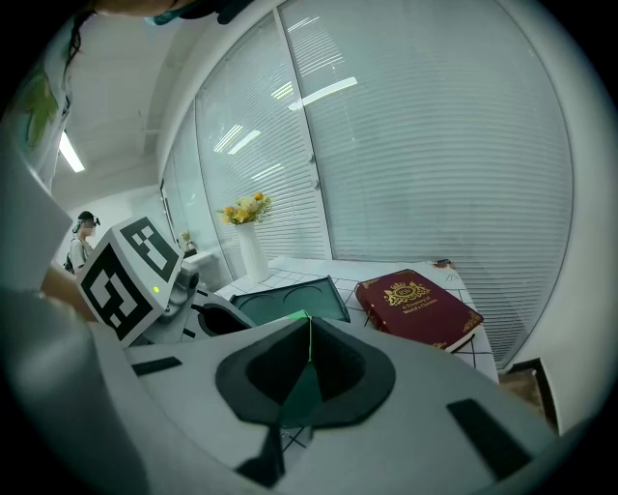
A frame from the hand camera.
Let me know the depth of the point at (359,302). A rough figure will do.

32 cm

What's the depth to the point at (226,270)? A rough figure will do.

131 cm

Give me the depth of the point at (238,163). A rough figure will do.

77 cm

